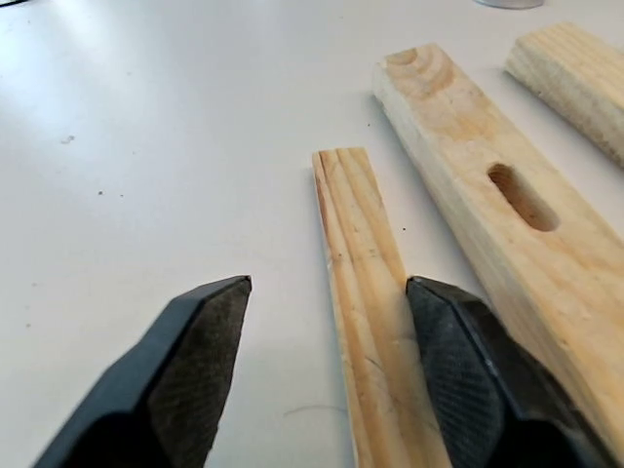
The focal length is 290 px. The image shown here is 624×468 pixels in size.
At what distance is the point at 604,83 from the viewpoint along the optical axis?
5.60 inches

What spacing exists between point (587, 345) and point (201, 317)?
0.100 metres

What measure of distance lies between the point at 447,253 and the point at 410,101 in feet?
0.256

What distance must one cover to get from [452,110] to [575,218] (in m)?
0.072

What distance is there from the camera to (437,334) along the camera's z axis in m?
0.077

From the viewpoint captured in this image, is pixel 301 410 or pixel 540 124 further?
pixel 540 124

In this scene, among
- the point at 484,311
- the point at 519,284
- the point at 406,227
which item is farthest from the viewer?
the point at 406,227

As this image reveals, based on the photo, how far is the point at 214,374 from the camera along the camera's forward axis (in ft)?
0.241

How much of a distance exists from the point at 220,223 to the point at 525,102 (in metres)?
0.180

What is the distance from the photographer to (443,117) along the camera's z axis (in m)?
0.137

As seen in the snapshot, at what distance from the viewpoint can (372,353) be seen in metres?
0.092

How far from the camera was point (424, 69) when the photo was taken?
15.8cm

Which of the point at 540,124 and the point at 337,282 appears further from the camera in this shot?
the point at 540,124

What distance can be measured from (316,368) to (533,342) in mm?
68

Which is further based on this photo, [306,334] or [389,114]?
[389,114]

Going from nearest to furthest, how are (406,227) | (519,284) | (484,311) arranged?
(484,311), (519,284), (406,227)

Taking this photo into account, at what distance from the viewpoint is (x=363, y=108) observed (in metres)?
0.169

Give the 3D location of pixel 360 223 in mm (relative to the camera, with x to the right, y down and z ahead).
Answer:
(16, -13, 118)

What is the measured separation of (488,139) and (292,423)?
135 millimetres

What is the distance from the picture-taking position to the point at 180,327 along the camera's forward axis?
6.4cm

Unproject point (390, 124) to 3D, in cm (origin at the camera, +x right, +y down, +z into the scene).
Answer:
(3.8, -7.3, 16.4)

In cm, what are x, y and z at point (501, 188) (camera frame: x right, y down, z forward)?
(7.6, -2.9, 12.4)

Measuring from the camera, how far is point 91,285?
0.120 metres
